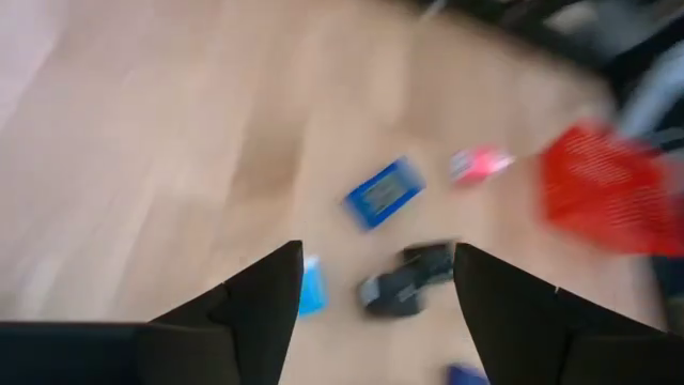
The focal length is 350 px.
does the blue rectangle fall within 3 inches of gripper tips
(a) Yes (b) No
(b) No
